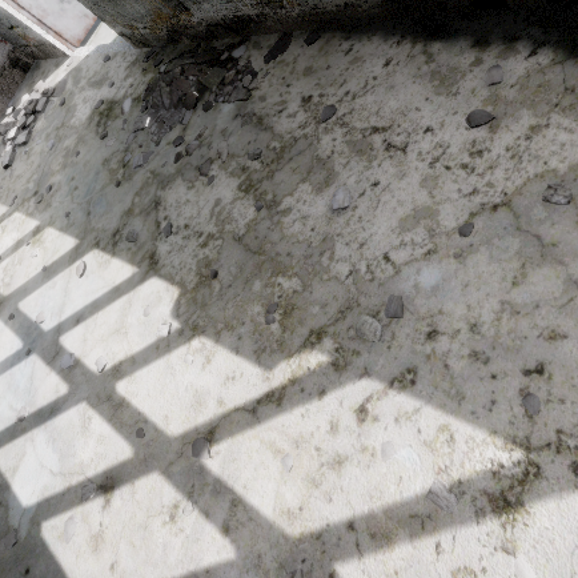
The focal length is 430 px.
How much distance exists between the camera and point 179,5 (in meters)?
4.89

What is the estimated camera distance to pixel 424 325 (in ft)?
8.84

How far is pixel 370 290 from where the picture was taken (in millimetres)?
2988

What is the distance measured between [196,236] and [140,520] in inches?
93.9

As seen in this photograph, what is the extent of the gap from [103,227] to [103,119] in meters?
2.09

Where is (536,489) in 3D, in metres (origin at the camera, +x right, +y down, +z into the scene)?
(1.25, 0.99, 2.14)

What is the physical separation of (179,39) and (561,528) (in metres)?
6.47

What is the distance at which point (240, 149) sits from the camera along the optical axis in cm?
432

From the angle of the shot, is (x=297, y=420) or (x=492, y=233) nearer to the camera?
(x=492, y=233)

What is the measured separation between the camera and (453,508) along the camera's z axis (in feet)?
7.63

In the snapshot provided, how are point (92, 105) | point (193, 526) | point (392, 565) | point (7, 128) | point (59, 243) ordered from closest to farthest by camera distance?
point (392, 565) < point (193, 526) < point (59, 243) < point (92, 105) < point (7, 128)

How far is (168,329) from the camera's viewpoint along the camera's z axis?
4.10 m

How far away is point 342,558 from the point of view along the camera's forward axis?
2638 mm

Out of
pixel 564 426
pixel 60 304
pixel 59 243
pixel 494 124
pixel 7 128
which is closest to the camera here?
pixel 564 426

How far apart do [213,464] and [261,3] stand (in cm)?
432

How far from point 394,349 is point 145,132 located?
176 inches

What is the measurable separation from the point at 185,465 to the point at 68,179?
474 centimetres

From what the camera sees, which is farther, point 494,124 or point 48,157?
point 48,157

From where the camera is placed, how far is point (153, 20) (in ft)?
18.0

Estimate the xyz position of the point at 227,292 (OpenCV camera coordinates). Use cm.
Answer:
(-52, 0, 383)

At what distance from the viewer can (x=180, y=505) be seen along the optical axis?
3.46m

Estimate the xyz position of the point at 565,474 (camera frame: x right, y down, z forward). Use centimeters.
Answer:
(137, 90, 208)

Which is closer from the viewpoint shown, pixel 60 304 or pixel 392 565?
pixel 392 565
